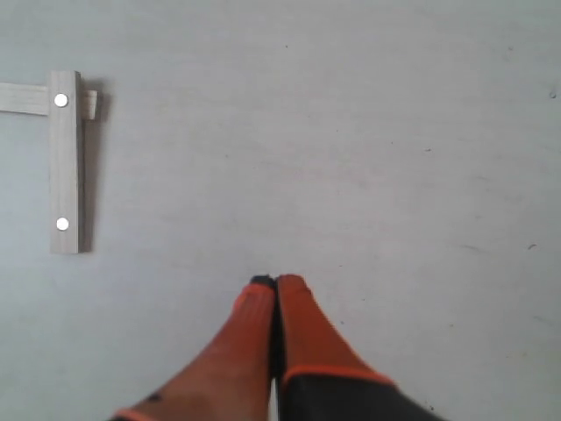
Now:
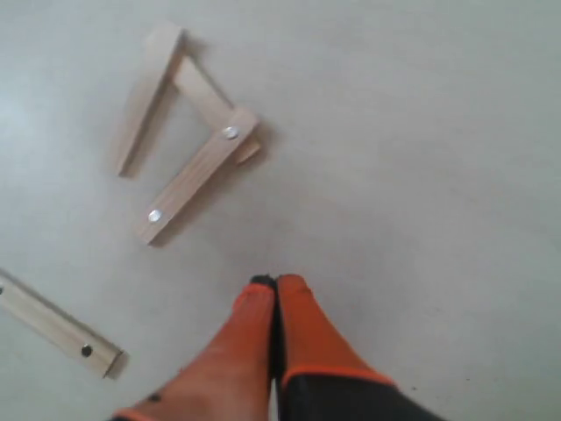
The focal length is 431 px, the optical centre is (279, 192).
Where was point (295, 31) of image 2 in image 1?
[75, 45]
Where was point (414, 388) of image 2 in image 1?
hidden
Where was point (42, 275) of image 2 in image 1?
out of view
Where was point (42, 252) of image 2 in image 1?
out of view
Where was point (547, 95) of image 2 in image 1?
[325, 53]
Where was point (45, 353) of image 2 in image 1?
out of view
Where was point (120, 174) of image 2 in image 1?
out of view
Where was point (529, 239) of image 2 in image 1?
[341, 191]
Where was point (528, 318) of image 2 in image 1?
[358, 263]
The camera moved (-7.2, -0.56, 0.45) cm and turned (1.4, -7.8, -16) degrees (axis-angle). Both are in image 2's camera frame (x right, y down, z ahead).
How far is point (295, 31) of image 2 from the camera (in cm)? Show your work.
Match in image 1: (75, 45)
Lens distortion: small
Without the rotation = (75, 45) rotated by (-1.4, 7.8, 16) degrees = (187, 23)
Parallax in x = 187 − 295 = -108 px
Pixels from centre = 187 − 279 = -92 px
Depth = (focal length × move right − pixels from centre × move ahead) ÷ parallax = (431 × (-7.2) − (-92) × 0.45) ÷ (-108) = (-3103.2 − (-41.4)) ÷ (-108) = -3061.8 ÷ (-108) = 28.4 cm
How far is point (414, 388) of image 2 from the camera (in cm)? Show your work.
Match in image 1: hidden, so can't triangulate
Estimated depth ≈ 24.9 cm
